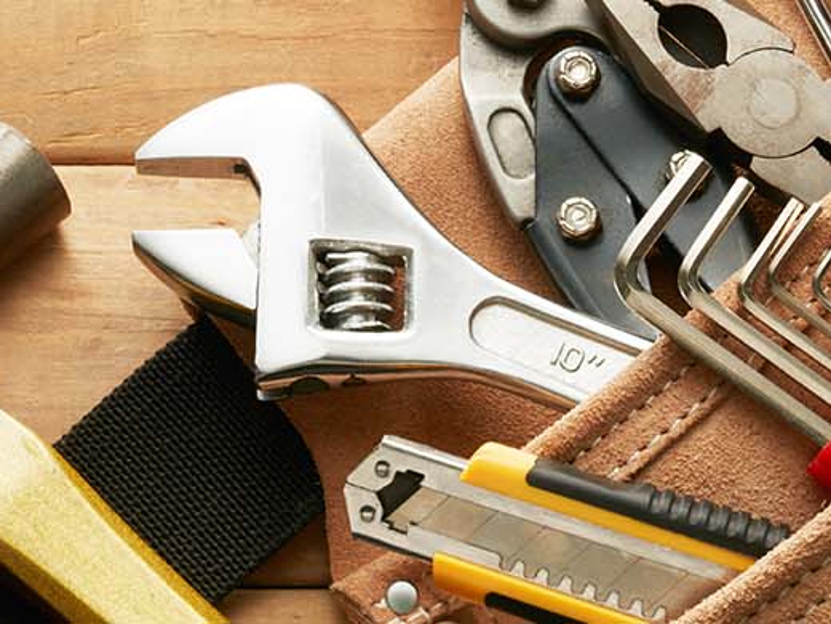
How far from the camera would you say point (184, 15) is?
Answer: The camera is 96.3 centimeters from point (184, 15).
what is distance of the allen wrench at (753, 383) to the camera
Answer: 83.3 centimeters, roughly.
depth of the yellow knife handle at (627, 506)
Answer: The yellow knife handle at (627, 506) sits about 80.7 centimeters away.
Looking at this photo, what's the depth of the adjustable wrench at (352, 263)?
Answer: 86.5 centimeters or so.
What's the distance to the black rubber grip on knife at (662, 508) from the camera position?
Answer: 80.9 centimeters or so.
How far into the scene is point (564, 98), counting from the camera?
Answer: Close to 89.3 centimeters.
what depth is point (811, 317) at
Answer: Around 83.7 centimeters.
